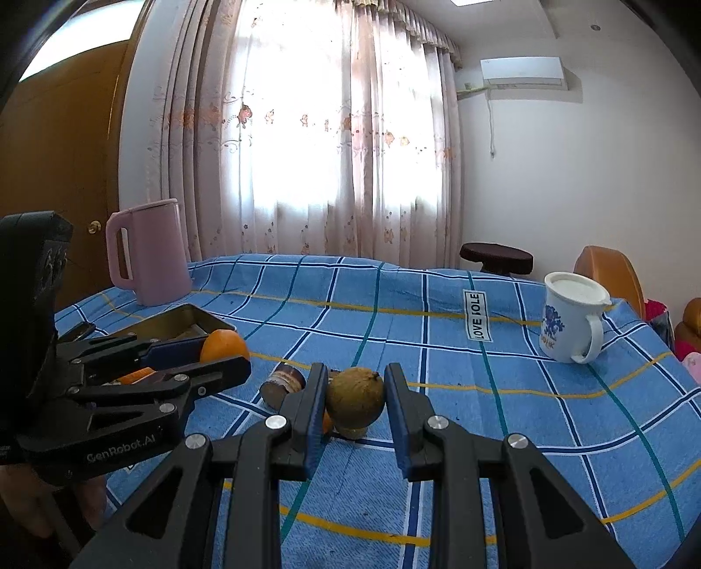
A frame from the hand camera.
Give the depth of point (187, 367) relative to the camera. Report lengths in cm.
12.1 centimetres
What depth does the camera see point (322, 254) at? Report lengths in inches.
58.5 inches
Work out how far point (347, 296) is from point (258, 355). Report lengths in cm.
18.1 centimetres
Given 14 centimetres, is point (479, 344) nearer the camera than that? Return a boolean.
False
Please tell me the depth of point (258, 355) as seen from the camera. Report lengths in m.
0.309 metres
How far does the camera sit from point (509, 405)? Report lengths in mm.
214 millimetres
